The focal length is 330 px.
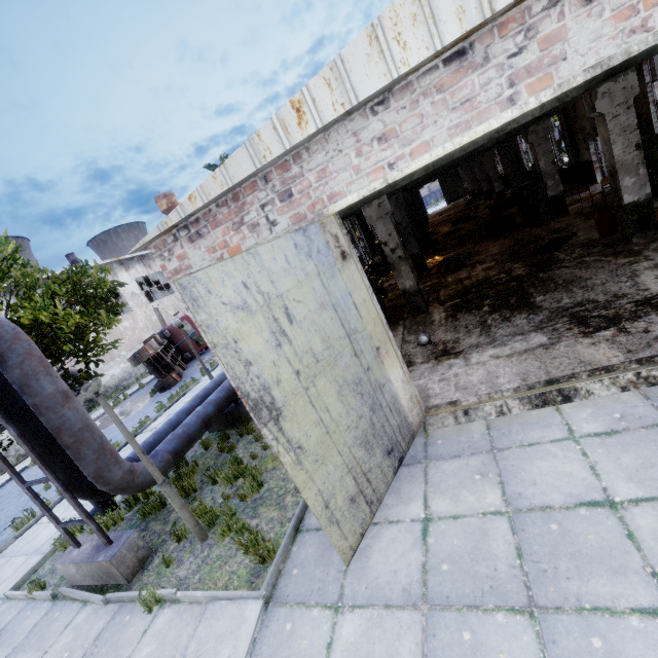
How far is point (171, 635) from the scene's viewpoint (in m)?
4.37

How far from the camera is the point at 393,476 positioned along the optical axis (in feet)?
16.2

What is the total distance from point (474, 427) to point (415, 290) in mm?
6005

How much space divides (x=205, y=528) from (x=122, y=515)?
3114mm

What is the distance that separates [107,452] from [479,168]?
109 feet

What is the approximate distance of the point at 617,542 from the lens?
3123mm

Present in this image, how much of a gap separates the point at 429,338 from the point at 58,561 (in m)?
8.97

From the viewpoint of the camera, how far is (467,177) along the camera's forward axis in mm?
39719

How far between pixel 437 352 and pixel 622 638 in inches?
227

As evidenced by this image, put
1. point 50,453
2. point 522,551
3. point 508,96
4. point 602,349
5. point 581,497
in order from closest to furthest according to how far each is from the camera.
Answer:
point 522,551, point 581,497, point 508,96, point 602,349, point 50,453

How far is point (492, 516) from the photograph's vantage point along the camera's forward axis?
3.88 metres

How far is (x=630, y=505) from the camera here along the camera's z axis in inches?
132

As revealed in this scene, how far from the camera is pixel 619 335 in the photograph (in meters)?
5.59

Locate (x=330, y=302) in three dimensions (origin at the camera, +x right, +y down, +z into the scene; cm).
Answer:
(2, -36, 456)

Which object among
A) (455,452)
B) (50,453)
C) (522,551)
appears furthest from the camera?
(50,453)

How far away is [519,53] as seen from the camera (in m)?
3.78

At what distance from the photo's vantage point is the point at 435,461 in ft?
16.6

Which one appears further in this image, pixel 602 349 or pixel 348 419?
pixel 602 349

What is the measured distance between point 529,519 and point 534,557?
1.40ft

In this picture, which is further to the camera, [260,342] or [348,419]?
[348,419]

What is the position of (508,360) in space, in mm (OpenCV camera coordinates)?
(3483, 609, 6387)

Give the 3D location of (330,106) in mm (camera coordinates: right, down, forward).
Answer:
(20, -2889, 4270)
